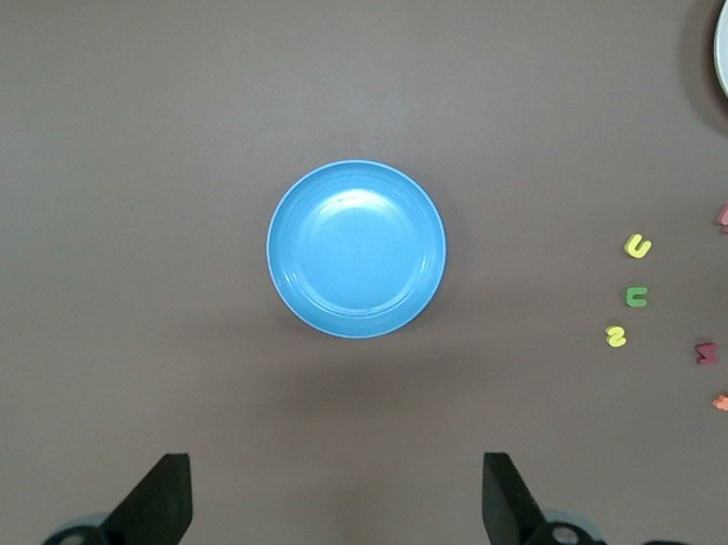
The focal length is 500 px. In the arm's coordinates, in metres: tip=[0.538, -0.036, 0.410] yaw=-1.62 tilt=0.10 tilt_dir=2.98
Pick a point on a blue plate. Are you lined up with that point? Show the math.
Blue plate: pixel (356, 244)
Going straight down, the gripper lands at: (364, 263)
Gap right in the picture ≈ -0.009 m
Gap up in the picture ≈ 0.022 m
Picture right, in the arm's axes = (cos(yaw), sin(yaw)) = (cos(-1.62), sin(-1.62)) = (-0.049, -0.999)
Picture up, in the arm's axes = (-sin(yaw), cos(yaw)) = (0.999, -0.049)
Move = gap right × picture right + gap up × picture up = -0.009 × (-0.049, -0.999) + 0.022 × (0.999, -0.049) = (0.022, 0.008) m
New position = tip + move = (0.538, -0.036) + (0.022, 0.008) = (0.560, -0.028) m
Distance to move = √(0.022² + 0.008²) = 0.023 m
Lined up (within 0.02 m)? 0.023 ≥ 0.02, so no
